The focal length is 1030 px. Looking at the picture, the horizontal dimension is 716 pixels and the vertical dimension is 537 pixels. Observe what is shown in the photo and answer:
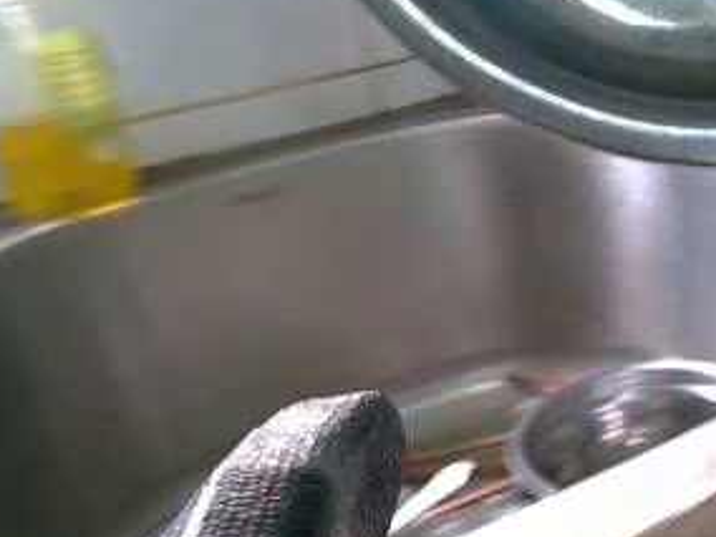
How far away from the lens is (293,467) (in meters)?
0.08

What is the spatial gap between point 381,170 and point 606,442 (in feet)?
0.74

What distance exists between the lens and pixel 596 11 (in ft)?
0.60

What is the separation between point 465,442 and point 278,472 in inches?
23.14

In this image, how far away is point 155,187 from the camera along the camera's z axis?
2.089ft

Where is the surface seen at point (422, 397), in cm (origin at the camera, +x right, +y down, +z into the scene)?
(4.3, 8.7, 69.1)

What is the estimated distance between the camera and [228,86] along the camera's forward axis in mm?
687

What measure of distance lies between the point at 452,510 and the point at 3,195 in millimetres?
318

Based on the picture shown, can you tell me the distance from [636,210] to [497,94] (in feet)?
1.60

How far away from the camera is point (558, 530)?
0.650 feet

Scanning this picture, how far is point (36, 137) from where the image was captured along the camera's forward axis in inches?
22.96

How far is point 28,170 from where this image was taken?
589 mm

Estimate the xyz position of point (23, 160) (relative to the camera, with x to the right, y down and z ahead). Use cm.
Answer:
(-17.6, -5.7, 58.8)

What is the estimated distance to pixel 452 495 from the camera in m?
0.55

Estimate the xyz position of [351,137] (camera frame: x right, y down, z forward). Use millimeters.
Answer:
(-4, -84, 680)

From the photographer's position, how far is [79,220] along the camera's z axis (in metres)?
0.59

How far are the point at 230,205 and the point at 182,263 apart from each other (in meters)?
0.04

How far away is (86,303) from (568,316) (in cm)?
29.8
